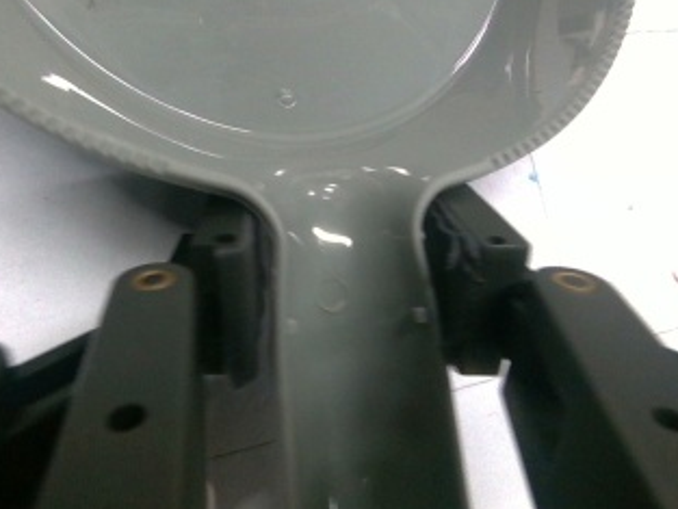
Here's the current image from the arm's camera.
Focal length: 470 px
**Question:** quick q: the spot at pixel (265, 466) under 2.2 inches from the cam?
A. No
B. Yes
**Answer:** A

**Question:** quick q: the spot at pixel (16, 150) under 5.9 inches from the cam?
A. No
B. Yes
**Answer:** B

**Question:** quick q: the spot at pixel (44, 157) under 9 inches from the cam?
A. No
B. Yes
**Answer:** B

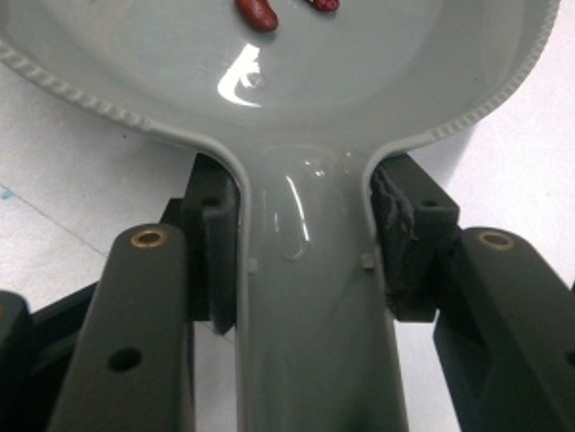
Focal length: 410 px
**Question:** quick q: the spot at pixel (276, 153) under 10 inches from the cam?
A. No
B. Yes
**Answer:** B

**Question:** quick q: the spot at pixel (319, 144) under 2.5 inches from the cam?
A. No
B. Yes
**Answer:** A

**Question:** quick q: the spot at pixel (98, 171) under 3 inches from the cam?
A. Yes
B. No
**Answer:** B

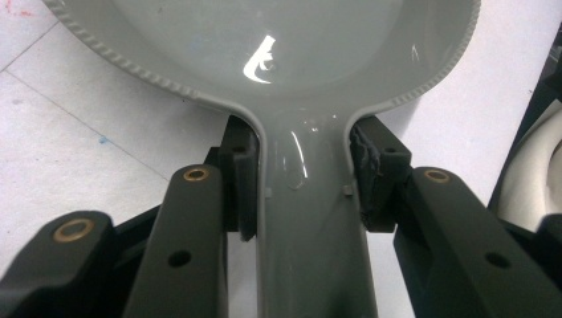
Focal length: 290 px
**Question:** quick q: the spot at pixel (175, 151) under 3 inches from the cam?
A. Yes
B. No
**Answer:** B

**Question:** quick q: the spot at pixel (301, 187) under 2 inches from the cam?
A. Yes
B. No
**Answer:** B

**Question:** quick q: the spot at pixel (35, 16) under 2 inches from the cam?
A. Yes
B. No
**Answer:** B

